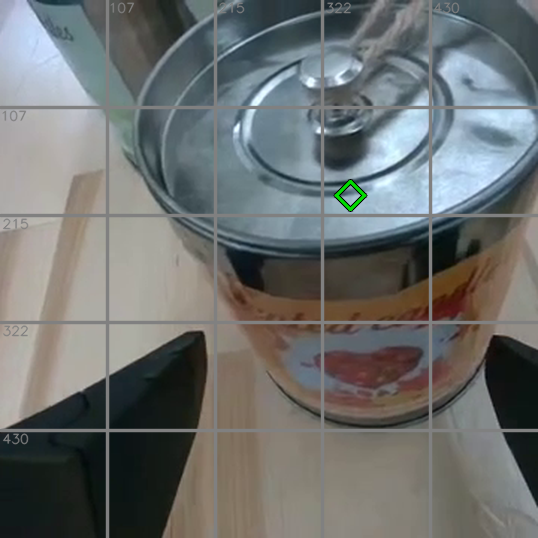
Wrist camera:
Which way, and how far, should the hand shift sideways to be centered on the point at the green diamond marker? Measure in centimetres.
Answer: left: 0.4 cm
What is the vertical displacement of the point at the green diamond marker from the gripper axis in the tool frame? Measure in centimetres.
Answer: up: 4.2 cm
